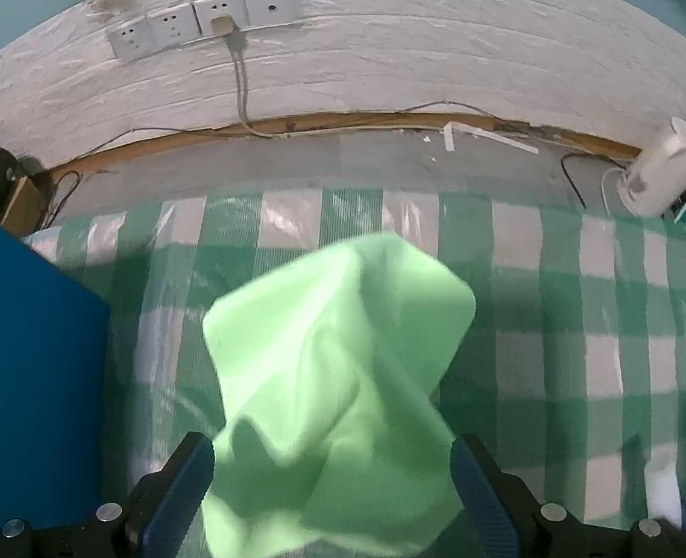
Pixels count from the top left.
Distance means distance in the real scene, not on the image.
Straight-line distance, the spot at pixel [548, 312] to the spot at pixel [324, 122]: 66.4 cm.
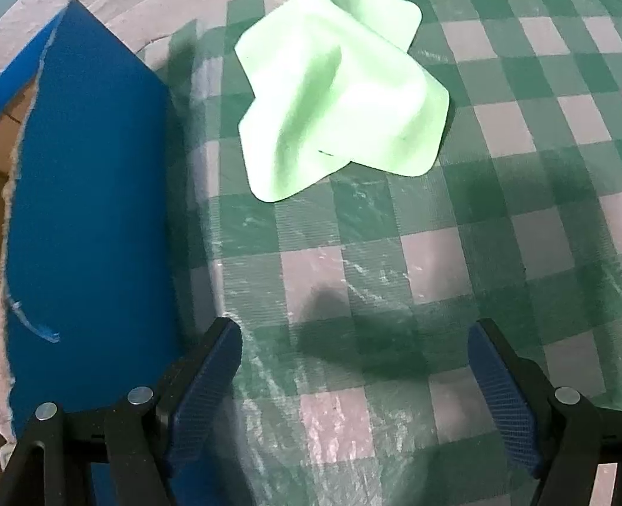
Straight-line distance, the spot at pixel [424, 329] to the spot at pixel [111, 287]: 14.5 cm.
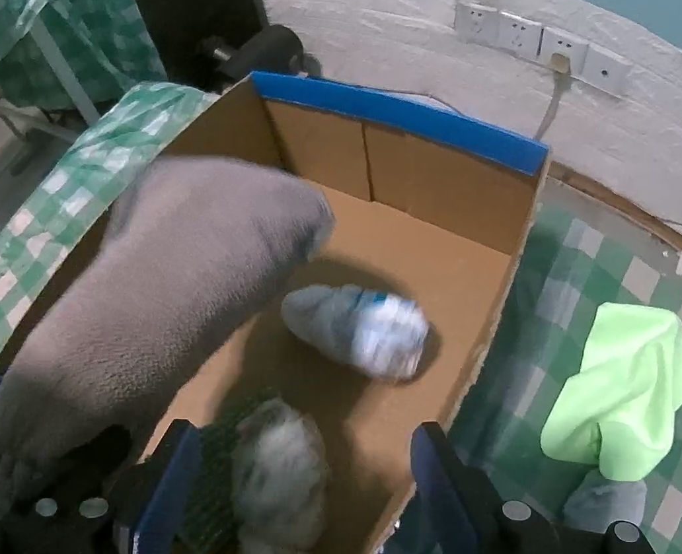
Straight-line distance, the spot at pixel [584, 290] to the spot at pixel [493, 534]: 24.3 cm.
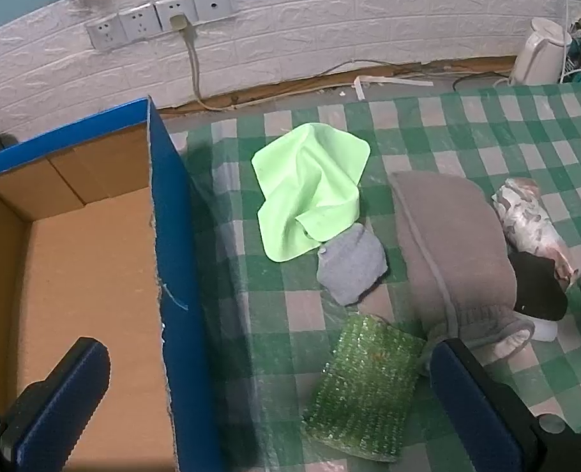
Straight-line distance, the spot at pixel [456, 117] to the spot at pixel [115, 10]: 72.4 cm.
